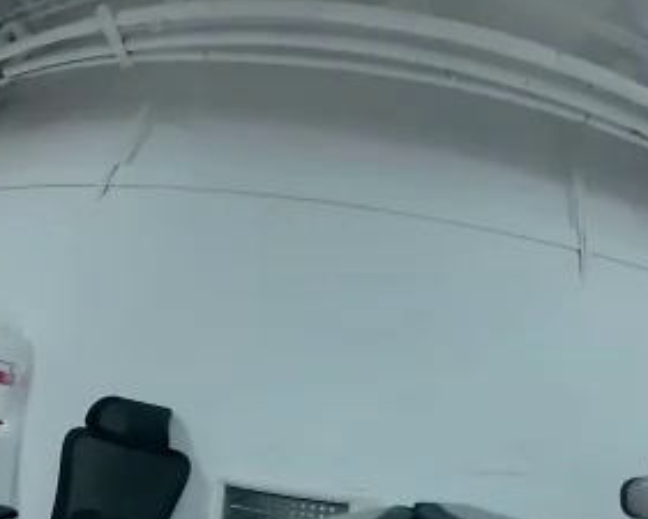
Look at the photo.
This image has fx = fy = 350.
**How far into the scene is the spot at column 609, row 467, counting from the camera? Roughly is fine.**
1.0 m

**checking depth order, the spot at column 469, row 35 or the spot at column 605, row 54 nearer the camera?**
The spot at column 469, row 35

**Guess how far the spot at column 513, row 467 is from the lens. Roughly is fine.**
1.1 m

**How far away does the spot at column 342, row 474 sit from the point where this was shot? Roughly is fine.**
1.2 m

**Compare the depth of the spot at column 568, row 107 and the spot at column 250, row 420; which is closer to the camera?**
The spot at column 250, row 420

